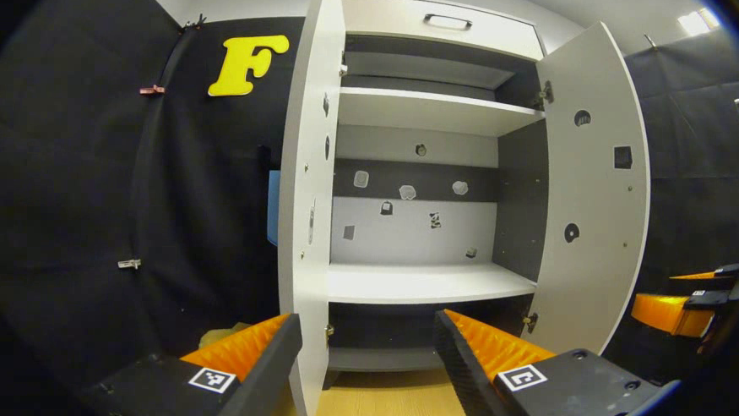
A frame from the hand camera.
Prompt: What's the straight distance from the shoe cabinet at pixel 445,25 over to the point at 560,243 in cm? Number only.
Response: 55.5

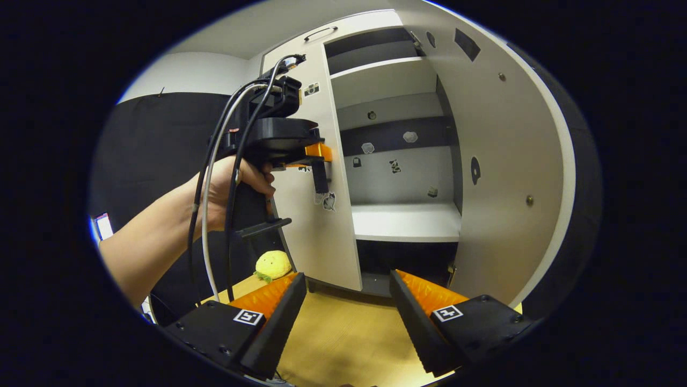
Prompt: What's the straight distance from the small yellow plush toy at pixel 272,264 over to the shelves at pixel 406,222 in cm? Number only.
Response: 61.7

